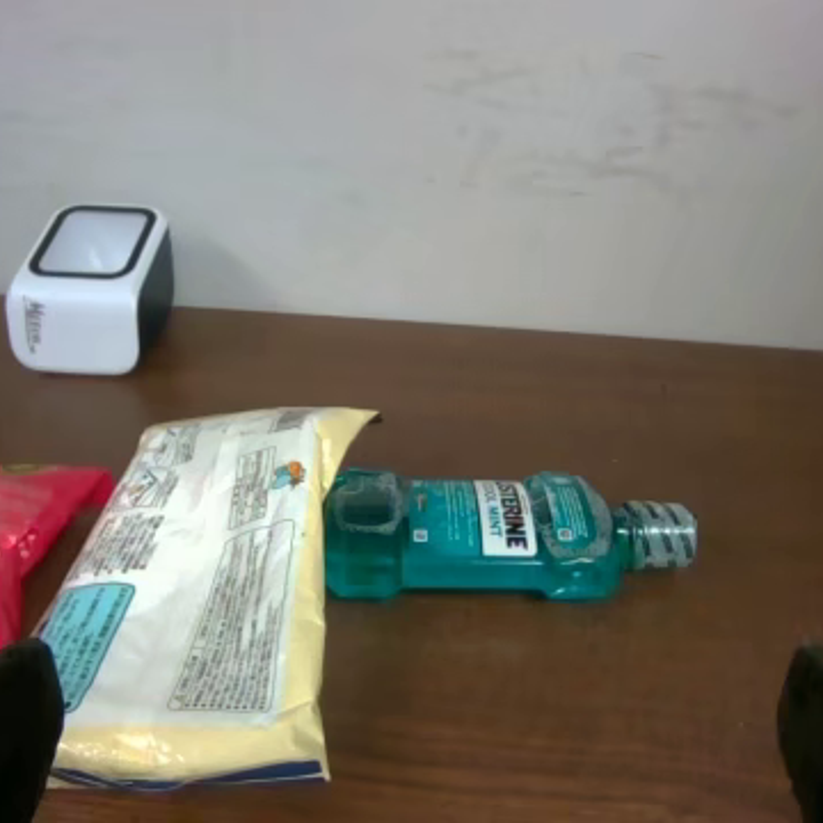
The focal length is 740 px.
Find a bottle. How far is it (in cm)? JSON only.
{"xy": [497, 536], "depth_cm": 33.4}
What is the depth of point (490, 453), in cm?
45.8
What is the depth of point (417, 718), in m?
0.286
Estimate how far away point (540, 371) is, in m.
0.557
